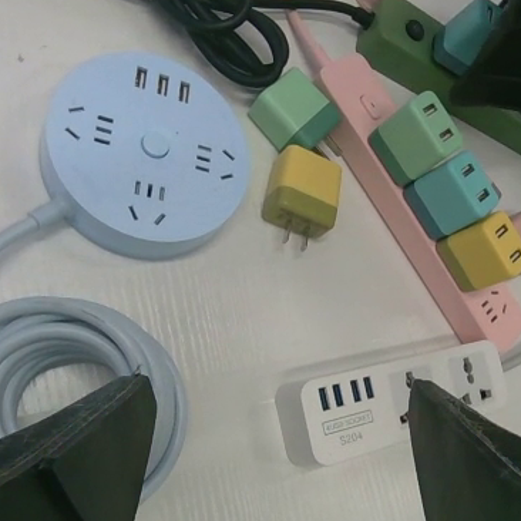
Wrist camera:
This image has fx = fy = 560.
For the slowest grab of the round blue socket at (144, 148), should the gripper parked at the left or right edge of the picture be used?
Right.
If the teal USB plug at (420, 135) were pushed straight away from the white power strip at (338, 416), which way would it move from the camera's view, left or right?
Right.
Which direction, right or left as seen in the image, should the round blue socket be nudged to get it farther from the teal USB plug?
Left.
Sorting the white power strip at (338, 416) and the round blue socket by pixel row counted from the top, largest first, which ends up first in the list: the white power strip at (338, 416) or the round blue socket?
The white power strip.
